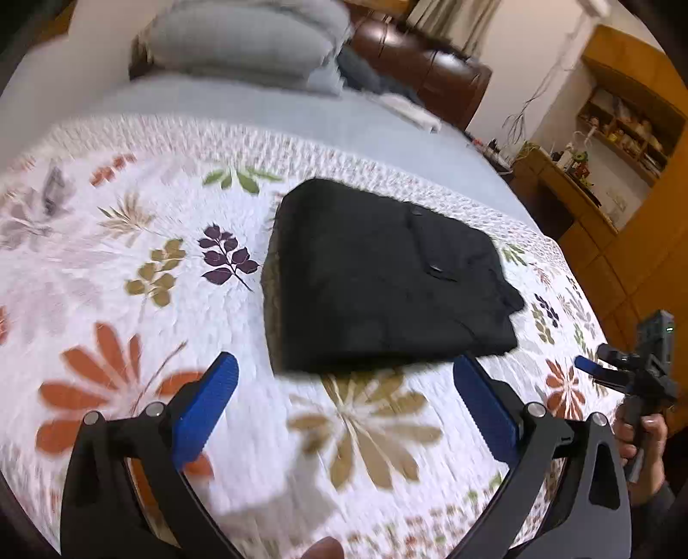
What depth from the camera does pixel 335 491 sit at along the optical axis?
0.170 meters

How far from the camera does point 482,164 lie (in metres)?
1.156

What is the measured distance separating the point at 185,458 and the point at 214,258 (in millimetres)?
243

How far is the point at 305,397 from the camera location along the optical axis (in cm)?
21.7

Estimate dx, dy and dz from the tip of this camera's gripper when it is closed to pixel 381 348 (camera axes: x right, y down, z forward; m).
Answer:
(0.031, 0.021, 0.093)

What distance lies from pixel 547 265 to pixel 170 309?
89.7 centimetres

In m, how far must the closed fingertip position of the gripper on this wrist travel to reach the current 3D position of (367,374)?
0.137

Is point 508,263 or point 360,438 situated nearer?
point 360,438

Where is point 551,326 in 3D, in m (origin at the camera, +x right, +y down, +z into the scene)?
(0.453, 0.094, 0.449)

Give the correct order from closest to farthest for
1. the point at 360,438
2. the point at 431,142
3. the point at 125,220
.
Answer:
the point at 360,438
the point at 125,220
the point at 431,142

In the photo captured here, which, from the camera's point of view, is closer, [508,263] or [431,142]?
[508,263]

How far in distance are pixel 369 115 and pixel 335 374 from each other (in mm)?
983

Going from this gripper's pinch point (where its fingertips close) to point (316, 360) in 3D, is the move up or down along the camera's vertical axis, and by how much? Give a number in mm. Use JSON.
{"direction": "down", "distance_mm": 31}

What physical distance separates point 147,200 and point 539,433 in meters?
0.431

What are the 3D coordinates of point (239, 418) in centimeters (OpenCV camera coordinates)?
(-8.6, 10.9, 18.2)

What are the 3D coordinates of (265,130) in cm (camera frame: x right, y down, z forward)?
(-18.7, -35.8, 52.3)

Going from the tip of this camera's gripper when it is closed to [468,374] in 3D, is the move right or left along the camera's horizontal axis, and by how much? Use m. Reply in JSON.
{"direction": "right", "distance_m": 0.053}

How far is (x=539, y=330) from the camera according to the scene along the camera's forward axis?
421 mm

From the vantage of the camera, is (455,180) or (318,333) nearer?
(318,333)

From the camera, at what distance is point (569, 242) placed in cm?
143.8

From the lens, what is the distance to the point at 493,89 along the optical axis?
4.714 ft

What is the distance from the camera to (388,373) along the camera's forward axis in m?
0.263

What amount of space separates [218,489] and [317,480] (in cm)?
8.1

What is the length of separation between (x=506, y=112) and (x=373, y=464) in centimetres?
251.9

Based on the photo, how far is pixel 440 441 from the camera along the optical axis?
0.230m

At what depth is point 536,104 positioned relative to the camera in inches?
58.47

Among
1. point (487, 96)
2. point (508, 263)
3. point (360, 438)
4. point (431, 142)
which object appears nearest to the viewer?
point (360, 438)
